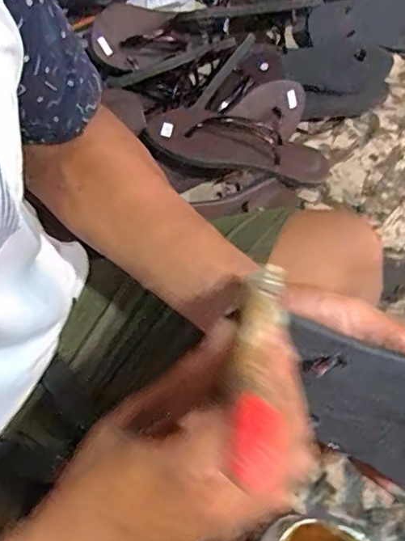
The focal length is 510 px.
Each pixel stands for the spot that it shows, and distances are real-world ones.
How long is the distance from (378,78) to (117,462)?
82.3 cm

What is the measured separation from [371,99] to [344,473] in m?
0.594

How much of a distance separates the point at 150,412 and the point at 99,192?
0.190m

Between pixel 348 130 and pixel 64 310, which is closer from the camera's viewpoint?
pixel 64 310

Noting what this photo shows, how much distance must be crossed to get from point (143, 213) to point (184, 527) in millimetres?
213

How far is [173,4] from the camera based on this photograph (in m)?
0.951

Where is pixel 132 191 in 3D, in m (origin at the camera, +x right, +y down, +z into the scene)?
(-0.050, -0.058, 0.374)

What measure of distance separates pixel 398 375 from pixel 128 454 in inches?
6.18

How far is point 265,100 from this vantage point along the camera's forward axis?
28.45 inches

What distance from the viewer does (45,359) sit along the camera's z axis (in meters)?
0.412

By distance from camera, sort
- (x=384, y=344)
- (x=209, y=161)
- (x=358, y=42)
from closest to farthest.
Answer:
(x=384, y=344), (x=209, y=161), (x=358, y=42)

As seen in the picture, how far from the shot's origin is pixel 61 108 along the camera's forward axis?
0.355 m

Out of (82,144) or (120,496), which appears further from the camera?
(82,144)

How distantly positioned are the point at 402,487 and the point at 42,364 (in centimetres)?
27.8

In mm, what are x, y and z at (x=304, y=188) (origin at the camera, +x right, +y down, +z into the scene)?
(136, -108, 664)

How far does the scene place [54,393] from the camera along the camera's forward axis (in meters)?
0.441

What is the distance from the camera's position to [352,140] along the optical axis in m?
0.791

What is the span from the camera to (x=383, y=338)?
290 mm

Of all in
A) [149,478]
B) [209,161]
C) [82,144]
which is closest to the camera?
[149,478]

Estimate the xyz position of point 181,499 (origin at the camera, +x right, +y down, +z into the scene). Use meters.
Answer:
(-0.009, 0.099, 0.218)

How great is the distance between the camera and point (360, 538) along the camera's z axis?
427 mm

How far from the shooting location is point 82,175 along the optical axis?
38.5cm
